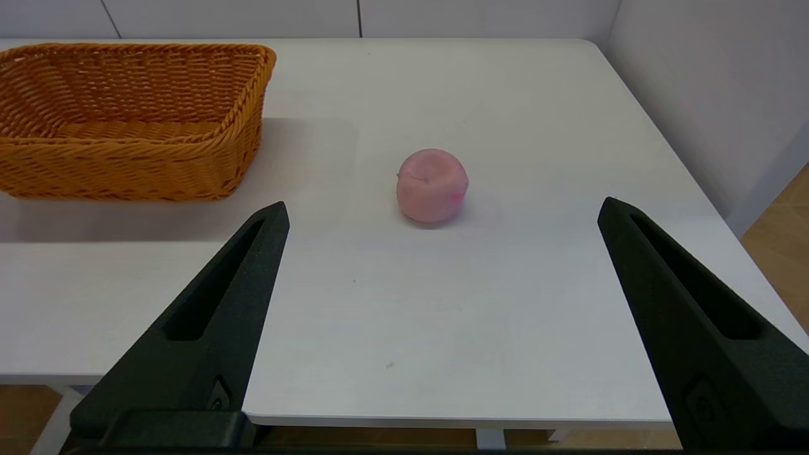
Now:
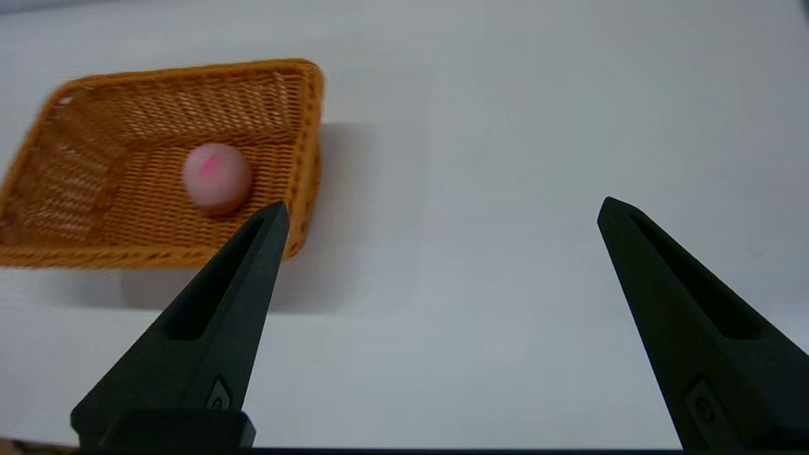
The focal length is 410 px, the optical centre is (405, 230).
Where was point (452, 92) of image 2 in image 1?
[381, 105]
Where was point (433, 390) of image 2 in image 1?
[344, 292]
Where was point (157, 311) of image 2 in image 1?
[52, 238]
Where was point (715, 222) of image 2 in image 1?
[587, 180]
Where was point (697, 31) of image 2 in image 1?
[564, 84]
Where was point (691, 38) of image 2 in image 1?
[560, 87]
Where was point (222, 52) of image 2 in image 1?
hidden
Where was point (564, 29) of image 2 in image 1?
[470, 78]
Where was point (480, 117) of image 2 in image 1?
[403, 118]
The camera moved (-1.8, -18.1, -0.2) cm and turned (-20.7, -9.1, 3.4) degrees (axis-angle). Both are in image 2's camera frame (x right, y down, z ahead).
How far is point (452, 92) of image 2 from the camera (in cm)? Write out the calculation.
In image 1: (381, 105)
Lens distortion: small
Corrected for the turn = (381, 105) rotated by (20.7, 9.1, -3.4) degrees = (435, -87)
Parallax in y = -87 − 92 = -179 px
Pixels from centre = -87 − 230 = -317 px
Depth = (focal length × move down − pixels from centre × move ahead) ÷ parallax = (410 × (-18.1) − (-317) × (-0.2)) ÷ (-179) = (-7421 − 63.4) ÷ (-179) = -7484.4 ÷ (-179) = 41.8 cm
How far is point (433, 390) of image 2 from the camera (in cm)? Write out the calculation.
In image 1: (344, 292)
Lens distortion: small
Corrected for the turn = (344, 292) rotated by (20.7, 9.1, -3.4) degrees = (409, 144)
Parallax in y = 144 − 390 = -246 px
Pixels from centre = 144 − 230 = -86 px
Depth = (focal length × move down − pixels from centre × move ahead) ÷ parallax = (410 × (-18.1) − (-86) × (-0.2)) ÷ (-246) = (-7421 − 17.2) ÷ (-246) = -7438.2 ÷ (-246) = 30.2 cm
